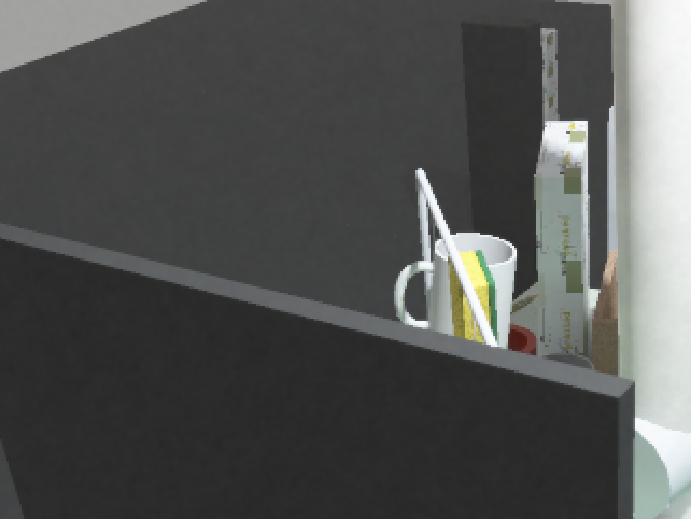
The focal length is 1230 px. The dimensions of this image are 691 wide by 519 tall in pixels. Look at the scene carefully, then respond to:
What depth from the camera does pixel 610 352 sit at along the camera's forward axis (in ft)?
4.608

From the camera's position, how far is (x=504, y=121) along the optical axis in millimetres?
2751

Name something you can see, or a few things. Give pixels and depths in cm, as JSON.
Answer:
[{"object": "box", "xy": [562, 237], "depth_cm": 140.4}]

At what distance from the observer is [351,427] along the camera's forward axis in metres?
0.781

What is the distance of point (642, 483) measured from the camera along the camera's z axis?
3.733 feet

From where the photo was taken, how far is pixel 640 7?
0.987m
